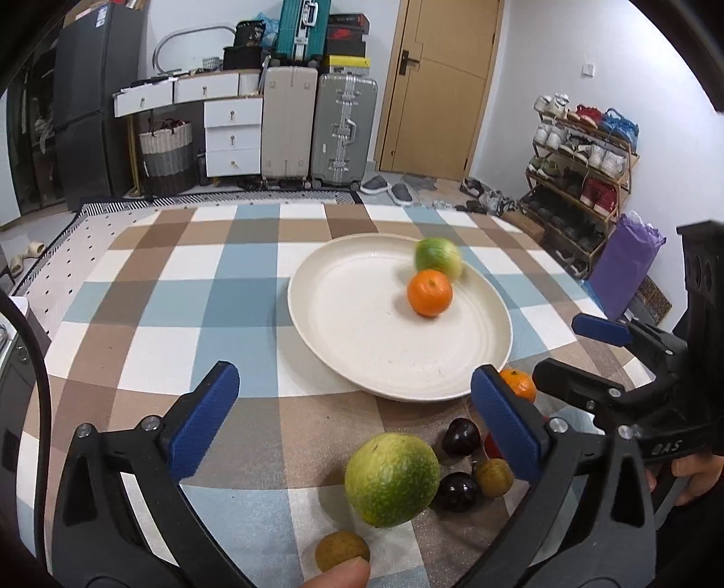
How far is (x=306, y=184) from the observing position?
1.881 m

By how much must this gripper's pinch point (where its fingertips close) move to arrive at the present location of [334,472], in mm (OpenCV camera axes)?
(-12, 83, 13)

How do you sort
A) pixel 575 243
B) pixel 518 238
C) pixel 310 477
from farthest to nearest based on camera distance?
1. pixel 575 243
2. pixel 518 238
3. pixel 310 477

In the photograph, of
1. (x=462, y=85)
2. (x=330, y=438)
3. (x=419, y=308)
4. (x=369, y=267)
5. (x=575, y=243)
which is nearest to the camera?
(x=330, y=438)

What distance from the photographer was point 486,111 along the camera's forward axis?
238.7cm

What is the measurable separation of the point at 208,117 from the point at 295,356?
186.2 centimetres

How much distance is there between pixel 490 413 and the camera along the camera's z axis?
0.085 metres

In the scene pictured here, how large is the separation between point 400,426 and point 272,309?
151mm

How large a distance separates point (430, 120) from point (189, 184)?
2.297 m

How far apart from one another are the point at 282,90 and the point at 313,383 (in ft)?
5.953

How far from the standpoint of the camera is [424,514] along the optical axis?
0.123 metres

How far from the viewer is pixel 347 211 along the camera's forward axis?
423mm

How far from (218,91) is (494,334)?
1920mm

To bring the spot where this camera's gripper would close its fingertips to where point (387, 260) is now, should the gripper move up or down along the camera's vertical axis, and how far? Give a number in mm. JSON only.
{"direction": "up", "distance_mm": 60}

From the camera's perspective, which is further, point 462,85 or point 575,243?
point 462,85

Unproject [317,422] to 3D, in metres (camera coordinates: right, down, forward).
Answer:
(-0.025, 0.094, 0.170)

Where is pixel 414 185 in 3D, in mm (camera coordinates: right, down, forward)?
(552, -903, 2422)

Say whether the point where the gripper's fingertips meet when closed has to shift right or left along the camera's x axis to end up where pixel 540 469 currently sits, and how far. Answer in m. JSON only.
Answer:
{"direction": "right", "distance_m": 0.050}

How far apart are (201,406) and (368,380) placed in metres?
0.139

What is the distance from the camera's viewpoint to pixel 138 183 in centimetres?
156.0

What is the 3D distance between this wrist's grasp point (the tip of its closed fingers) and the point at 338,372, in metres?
0.047

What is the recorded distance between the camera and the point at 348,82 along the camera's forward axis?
1.437 meters

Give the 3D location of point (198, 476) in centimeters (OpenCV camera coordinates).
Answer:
(-9.8, 12.0, 12.2)

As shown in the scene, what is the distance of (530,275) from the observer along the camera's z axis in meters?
0.359

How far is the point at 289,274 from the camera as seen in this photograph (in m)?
0.290

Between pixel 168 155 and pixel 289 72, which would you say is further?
pixel 168 155

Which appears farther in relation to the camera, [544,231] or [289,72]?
[544,231]
